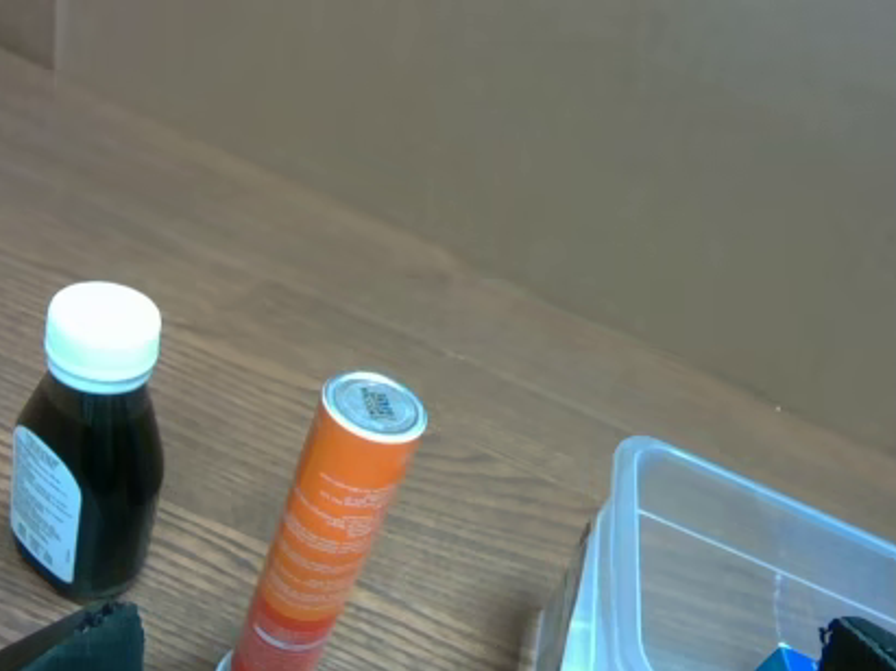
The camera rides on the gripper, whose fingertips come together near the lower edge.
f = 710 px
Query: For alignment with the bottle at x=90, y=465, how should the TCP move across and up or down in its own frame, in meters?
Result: Left: 0.118 m and down: 0.042 m.
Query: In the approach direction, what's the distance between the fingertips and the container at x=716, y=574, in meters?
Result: ~0.164 m.
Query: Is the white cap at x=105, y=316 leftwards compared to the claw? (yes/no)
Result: Yes.
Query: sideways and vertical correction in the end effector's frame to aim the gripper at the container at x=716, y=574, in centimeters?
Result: Right: 10.1 cm and down: 12.8 cm.
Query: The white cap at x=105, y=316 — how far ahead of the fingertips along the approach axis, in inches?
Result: ~4.8 in.
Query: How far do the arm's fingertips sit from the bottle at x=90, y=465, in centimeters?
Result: ~16.9 cm.
